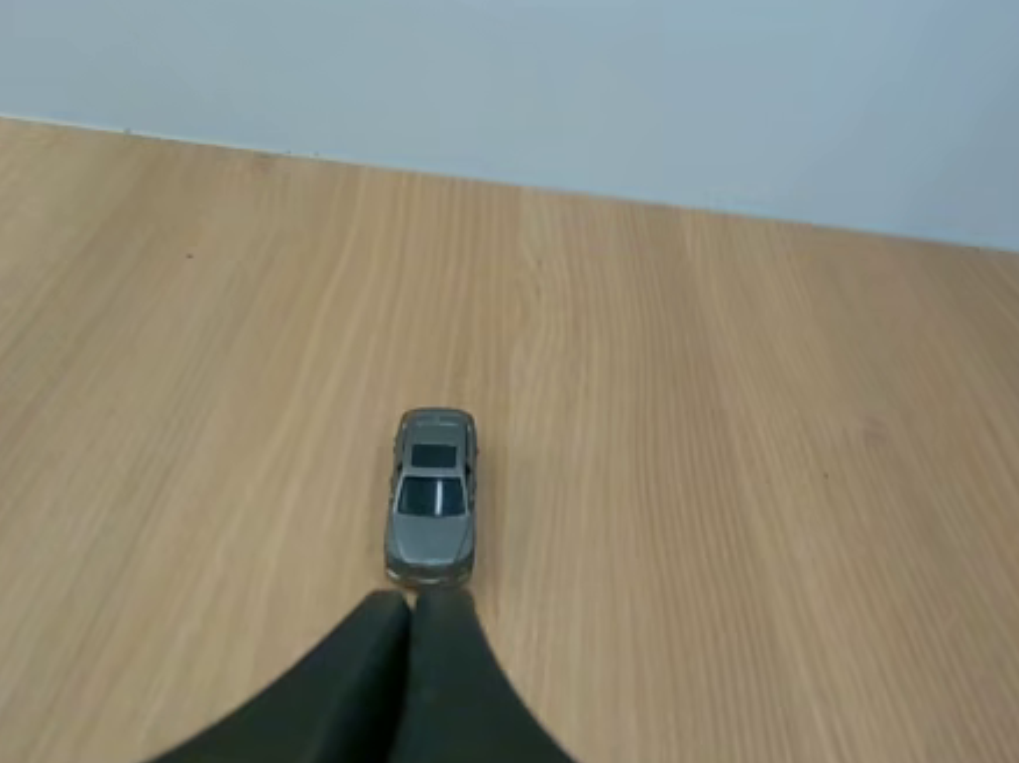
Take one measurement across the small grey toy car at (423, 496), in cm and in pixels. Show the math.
Actual size ≈ 2.5 cm
Edges: (392, 496), (475, 496)
Size in pixels = 475 - 392 = 83 px
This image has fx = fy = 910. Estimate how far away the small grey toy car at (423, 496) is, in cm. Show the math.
Depth = focal length × actual size / size in pixels = 910 × 2.5 / 83 = 27.4 cm
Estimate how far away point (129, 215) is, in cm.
38.6
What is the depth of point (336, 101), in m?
0.441
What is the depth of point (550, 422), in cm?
32.4
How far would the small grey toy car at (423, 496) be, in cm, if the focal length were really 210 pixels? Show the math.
Depth = focal length × actual size / size in pixels = 210 × 2.5 / 83 = 6.3 cm
